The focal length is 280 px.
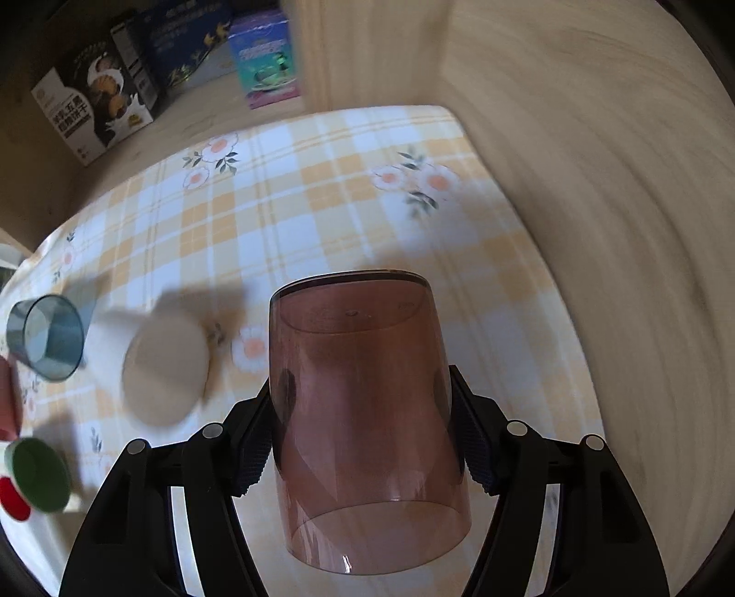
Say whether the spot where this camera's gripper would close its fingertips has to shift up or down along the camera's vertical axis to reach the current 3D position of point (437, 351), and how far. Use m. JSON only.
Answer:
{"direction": "up", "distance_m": 0.020}

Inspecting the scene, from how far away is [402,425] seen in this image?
0.08 m

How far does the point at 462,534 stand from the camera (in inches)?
2.97

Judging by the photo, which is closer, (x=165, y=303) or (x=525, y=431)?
(x=525, y=431)

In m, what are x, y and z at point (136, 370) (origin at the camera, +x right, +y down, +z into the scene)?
(-0.154, 0.044, 0.144)

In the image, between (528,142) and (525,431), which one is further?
(528,142)

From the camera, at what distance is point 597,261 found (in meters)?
0.12

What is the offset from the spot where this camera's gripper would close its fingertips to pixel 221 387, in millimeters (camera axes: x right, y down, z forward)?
(-83, 12, 18)

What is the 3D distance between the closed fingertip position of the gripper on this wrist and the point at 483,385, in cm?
7.2

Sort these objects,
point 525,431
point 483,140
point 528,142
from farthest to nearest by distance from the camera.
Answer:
point 483,140
point 528,142
point 525,431

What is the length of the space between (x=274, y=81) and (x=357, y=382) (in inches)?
13.25

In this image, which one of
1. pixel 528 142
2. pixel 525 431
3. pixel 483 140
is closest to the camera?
pixel 525 431

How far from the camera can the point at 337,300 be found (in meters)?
0.09

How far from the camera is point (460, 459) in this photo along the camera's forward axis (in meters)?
0.09

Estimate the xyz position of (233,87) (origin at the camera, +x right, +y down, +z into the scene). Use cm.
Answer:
(-18.9, -31.9, 29.2)

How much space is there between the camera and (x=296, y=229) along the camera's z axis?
18.0 centimetres

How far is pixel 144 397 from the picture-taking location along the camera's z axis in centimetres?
14.0

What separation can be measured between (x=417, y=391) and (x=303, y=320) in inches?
1.71

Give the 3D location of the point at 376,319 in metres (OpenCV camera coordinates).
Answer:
(0.005, 0.004, 0.091)

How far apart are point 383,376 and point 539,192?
167mm

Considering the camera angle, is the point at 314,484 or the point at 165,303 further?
the point at 165,303

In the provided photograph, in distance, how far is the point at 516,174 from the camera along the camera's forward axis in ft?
0.56

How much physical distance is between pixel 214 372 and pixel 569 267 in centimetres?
23.5

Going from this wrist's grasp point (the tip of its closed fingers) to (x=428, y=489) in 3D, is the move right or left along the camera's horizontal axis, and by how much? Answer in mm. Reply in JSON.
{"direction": "right", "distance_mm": 20}

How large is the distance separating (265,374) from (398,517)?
0.351 ft

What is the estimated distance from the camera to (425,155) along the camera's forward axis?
7.94 inches

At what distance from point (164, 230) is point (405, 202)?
0.622 ft
